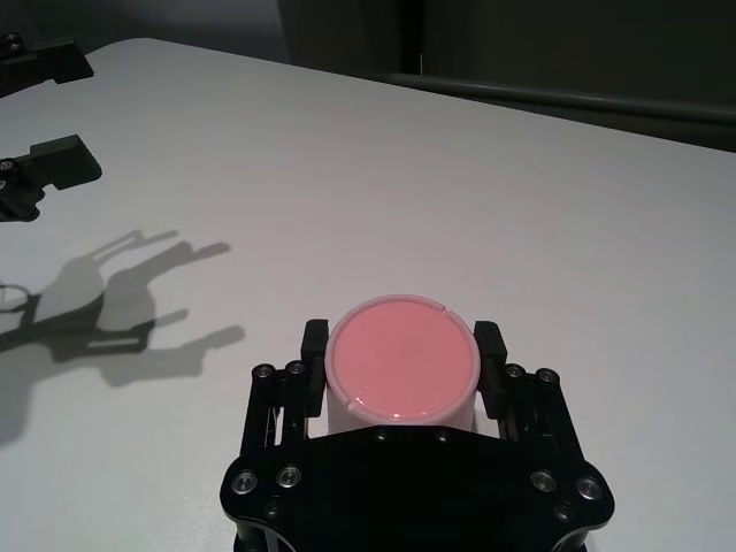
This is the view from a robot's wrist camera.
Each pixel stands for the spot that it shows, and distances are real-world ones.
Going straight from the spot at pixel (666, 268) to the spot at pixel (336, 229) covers 21.4 centimeters.
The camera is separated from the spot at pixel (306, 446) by 11.1 centimeters.
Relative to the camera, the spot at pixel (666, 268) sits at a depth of 27.5 centimeters.
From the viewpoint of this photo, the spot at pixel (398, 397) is 14.8 centimeters away.
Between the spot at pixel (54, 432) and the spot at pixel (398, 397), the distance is 20.6 centimeters.
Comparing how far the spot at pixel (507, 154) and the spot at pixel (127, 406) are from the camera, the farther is the spot at pixel (507, 154).
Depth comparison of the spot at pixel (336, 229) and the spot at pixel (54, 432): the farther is the spot at pixel (336, 229).
